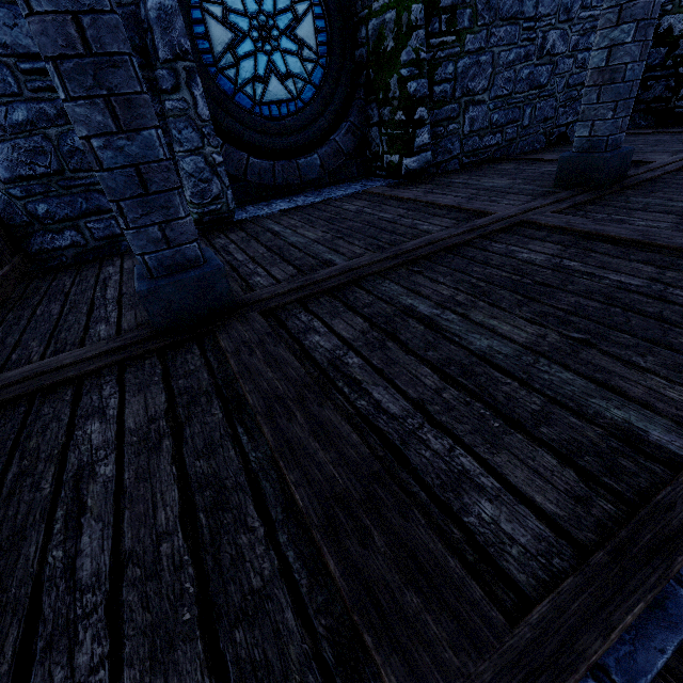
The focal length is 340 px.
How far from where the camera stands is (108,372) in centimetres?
201

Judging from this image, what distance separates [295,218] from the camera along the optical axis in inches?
183

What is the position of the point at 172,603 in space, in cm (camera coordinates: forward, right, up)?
(96, -48, -74)

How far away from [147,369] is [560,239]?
323 centimetres

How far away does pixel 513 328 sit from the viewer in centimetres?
187

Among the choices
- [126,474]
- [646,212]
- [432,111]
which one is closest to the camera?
[126,474]

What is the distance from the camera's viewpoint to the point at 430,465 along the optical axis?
1.22 m

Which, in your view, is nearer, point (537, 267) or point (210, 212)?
point (537, 267)

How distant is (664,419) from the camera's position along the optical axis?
1258mm

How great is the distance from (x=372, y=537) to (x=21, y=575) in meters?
1.12

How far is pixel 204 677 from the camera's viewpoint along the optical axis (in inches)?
32.4

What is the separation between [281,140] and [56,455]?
5580mm

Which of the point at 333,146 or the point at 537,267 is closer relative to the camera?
the point at 537,267

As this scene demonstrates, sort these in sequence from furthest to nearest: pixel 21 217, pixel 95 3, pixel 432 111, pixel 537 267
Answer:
pixel 432 111 → pixel 21 217 → pixel 537 267 → pixel 95 3

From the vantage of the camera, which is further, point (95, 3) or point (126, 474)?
point (95, 3)

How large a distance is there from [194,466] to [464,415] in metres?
1.10

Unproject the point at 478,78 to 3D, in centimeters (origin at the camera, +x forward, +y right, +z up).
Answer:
(568, 228, 438)

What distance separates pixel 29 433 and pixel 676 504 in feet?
8.39

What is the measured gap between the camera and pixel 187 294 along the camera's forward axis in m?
2.19

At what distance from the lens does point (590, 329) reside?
1.77 meters

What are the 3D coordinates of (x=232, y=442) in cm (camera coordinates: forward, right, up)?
(144, -46, -42)

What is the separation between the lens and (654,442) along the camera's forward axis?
1188 mm

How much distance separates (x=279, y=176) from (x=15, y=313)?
13.3 feet
